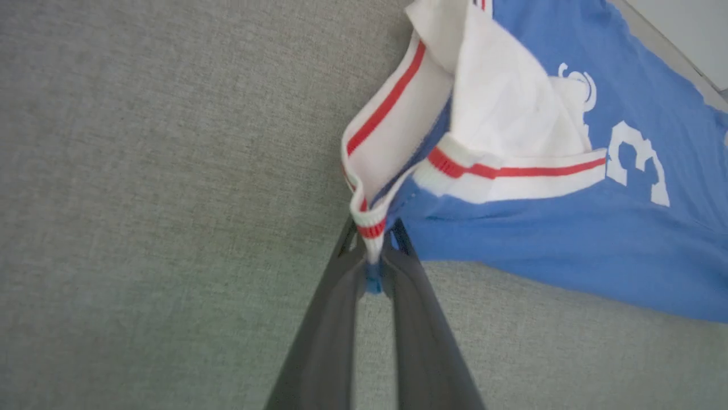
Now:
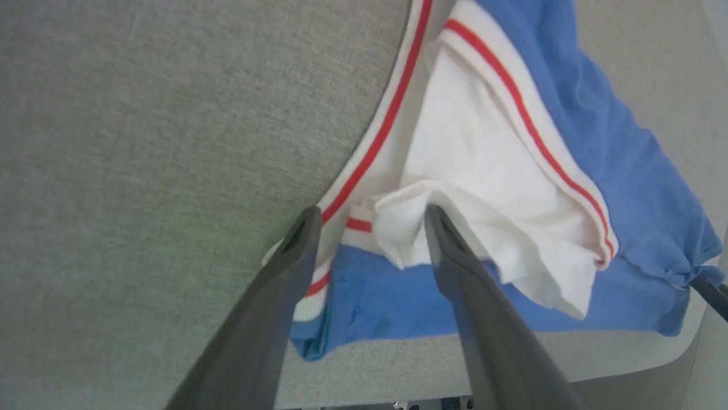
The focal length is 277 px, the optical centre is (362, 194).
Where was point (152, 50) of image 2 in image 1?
[109, 258]
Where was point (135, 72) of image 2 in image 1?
[96, 277]
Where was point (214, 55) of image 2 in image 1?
[160, 251]
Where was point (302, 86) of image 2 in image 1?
[239, 259]
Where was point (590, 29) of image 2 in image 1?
hidden
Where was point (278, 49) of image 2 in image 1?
[215, 233]
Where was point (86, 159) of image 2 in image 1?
[61, 351]
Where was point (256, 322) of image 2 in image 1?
on the gripper
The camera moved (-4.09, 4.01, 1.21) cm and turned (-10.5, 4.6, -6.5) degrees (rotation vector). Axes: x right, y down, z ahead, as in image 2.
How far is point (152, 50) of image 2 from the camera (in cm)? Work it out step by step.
In image 1: (109, 258)
Lens distortion: too large to triangulate
Estimated depth ≈ 8.4 cm
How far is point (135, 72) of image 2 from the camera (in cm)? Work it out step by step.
In image 1: (96, 277)
Lens distortion: too large to triangulate
Estimated depth ≈ 8.4 cm
